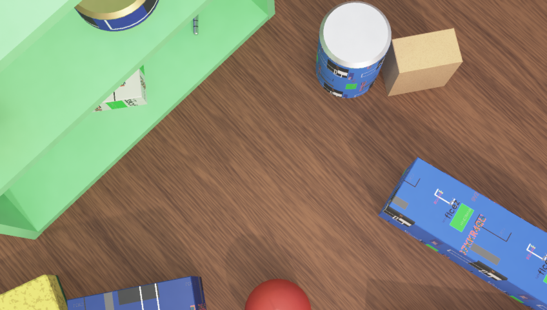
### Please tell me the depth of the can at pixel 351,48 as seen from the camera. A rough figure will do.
~62 centimetres.

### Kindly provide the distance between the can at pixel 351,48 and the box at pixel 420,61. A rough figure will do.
~8 centimetres.

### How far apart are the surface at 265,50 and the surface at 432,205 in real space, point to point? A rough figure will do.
~27 centimetres.

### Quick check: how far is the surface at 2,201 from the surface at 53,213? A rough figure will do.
~6 centimetres.

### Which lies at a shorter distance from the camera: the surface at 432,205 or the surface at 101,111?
The surface at 432,205.

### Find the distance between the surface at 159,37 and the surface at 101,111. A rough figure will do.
~18 centimetres.

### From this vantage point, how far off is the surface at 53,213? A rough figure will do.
~69 centimetres.

